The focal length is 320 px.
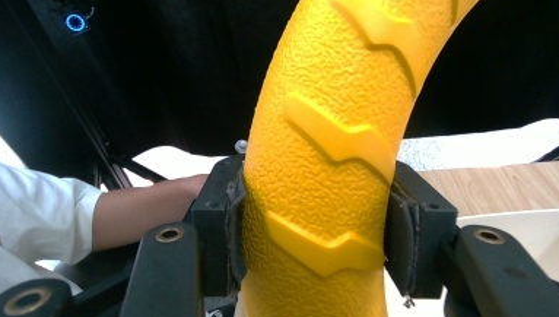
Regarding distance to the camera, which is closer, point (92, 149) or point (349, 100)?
point (349, 100)

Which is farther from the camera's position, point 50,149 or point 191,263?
point 50,149

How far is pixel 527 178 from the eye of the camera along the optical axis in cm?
44.5

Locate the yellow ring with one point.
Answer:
[332,168]

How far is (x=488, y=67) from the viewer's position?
1.083 meters

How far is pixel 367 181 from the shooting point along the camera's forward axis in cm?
7.5

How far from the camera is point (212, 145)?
1433 millimetres

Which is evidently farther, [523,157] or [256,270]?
[523,157]

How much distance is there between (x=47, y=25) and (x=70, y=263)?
996 mm

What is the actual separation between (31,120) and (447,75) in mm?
1531

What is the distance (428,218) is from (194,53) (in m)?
1.204

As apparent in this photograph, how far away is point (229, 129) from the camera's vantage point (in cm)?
135.2

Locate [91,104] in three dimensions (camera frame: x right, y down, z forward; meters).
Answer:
(-0.765, -0.220, 1.294)

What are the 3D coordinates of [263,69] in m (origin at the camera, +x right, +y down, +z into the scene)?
(-0.058, -0.324, 1.160)

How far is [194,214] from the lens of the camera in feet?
0.239

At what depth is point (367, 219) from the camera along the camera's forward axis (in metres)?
0.077

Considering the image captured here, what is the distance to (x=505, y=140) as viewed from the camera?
1191 millimetres

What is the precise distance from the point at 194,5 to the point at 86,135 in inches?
26.12
